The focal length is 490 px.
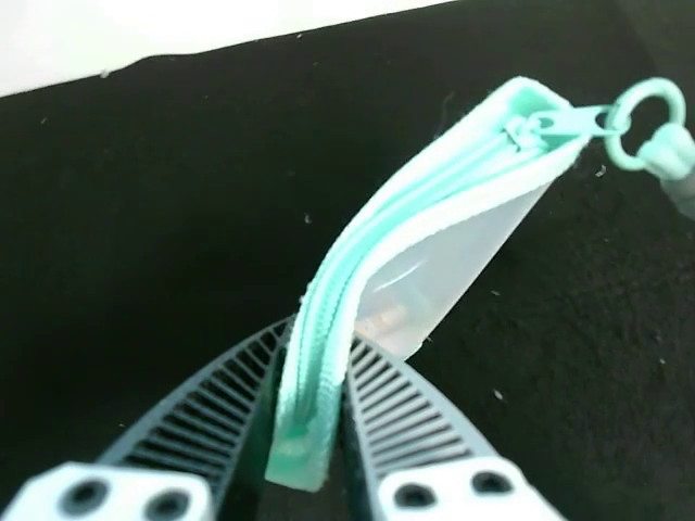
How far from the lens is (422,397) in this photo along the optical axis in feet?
0.328

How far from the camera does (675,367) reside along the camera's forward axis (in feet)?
0.976

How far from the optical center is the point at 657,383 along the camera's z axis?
295mm

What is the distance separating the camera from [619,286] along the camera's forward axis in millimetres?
326

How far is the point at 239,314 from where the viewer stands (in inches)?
13.59

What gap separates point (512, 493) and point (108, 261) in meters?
0.377

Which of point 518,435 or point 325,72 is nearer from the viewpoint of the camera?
point 518,435

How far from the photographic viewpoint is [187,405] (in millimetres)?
98

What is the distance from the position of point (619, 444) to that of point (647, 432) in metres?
0.018

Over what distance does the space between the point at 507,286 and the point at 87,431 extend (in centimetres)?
29.4

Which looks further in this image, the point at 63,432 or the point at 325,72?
the point at 325,72

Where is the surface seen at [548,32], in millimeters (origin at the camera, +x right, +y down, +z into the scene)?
(176, -197, 429)

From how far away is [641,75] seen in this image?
0.392 metres

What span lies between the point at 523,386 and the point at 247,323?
18.6cm

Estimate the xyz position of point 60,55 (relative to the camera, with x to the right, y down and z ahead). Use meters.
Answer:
(-0.241, -0.170, 0.412)

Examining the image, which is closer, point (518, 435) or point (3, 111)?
point (518, 435)

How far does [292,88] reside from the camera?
1.449 ft

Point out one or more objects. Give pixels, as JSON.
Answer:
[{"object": "pouch", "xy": [456, 240]}, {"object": "slider", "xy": [540, 129]}]
